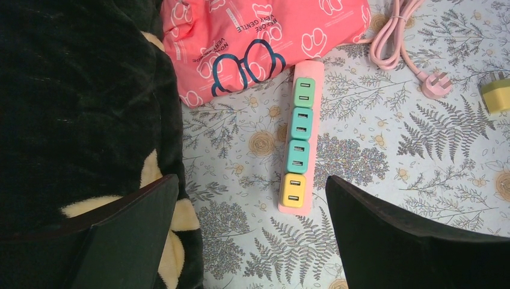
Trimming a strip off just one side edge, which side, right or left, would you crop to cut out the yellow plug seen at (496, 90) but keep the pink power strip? right
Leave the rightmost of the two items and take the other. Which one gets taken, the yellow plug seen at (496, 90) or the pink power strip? the pink power strip
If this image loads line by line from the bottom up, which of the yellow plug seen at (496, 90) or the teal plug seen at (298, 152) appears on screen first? the teal plug
